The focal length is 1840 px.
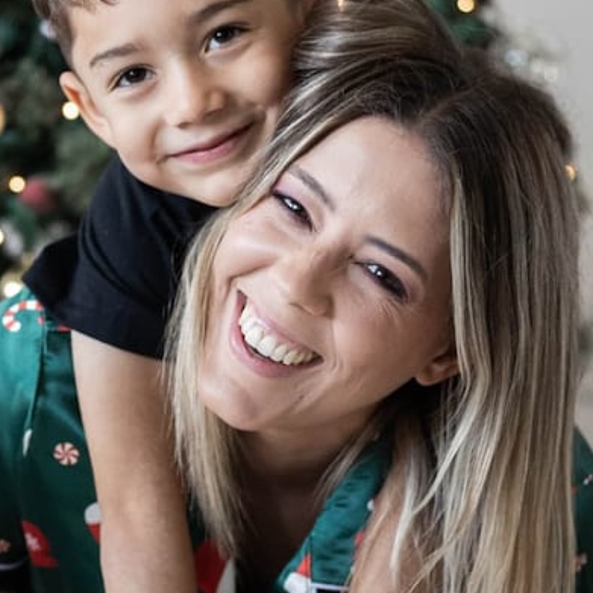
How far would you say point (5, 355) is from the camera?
52.4 inches

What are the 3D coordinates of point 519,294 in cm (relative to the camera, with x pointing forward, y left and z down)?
(118, -14, 0)

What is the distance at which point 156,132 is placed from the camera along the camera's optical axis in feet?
3.94

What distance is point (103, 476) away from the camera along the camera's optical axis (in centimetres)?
122

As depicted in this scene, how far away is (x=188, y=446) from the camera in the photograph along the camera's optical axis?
1.24 m

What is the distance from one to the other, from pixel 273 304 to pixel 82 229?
0.22 metres

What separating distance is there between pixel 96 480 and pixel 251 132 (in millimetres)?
256

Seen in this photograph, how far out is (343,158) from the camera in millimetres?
1150

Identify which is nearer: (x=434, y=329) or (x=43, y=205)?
(x=434, y=329)

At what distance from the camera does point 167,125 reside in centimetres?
119

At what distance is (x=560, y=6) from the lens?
336 centimetres

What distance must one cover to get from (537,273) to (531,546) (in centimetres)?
19

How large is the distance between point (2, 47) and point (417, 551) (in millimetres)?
1118

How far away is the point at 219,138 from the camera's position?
1.19m

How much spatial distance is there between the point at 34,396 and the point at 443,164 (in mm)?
359

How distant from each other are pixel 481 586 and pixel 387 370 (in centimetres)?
17

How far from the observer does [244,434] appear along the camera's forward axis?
4.17 ft

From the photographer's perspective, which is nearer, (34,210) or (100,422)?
(100,422)

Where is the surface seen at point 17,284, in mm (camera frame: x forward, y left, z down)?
(2122, 324, -14)

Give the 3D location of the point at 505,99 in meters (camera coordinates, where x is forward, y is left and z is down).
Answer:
(1.19, -0.13, -0.13)

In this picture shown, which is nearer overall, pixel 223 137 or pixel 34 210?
pixel 223 137
